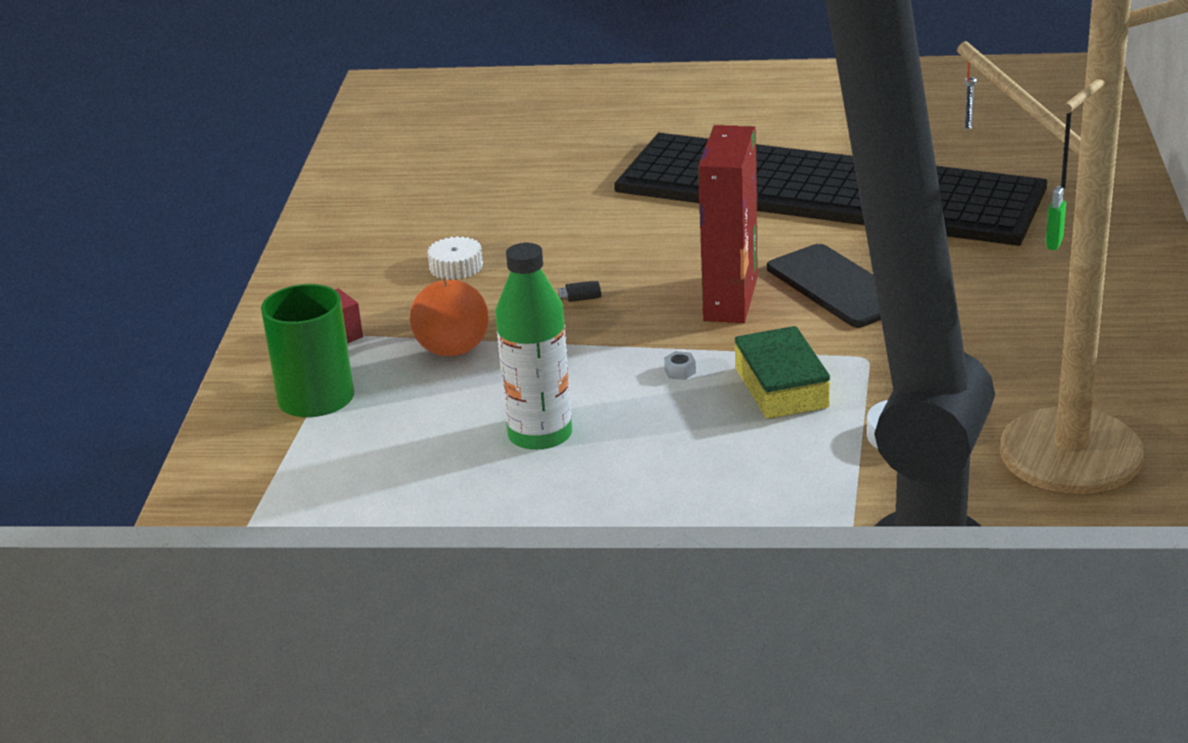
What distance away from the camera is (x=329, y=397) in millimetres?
1689

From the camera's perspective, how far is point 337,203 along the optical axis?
80.82 inches

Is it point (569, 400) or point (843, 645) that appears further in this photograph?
point (569, 400)

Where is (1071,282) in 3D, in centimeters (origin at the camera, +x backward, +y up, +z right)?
(-148.3, 6.9, 37.3)

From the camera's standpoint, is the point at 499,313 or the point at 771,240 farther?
the point at 771,240

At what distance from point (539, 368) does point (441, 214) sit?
18.75 inches

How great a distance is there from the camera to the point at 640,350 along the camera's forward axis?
175.8 centimetres

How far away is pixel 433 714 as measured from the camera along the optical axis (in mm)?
1160

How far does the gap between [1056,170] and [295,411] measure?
0.862 meters

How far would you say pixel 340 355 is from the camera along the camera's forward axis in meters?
1.681

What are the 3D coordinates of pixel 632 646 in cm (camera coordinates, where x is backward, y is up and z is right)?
(-111.9, -16.2, 2.3)

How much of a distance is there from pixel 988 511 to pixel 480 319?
50.1 centimetres

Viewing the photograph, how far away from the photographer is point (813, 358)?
166.5cm

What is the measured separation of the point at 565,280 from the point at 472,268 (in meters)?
0.095

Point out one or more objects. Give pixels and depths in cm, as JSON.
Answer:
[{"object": "phone", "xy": [830, 282], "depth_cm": 182.8}, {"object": "sponge", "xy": [781, 371], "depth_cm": 164.8}]

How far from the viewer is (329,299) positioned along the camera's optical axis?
169.8 cm

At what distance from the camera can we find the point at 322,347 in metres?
1.662

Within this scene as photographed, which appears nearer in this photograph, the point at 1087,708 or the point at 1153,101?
the point at 1087,708
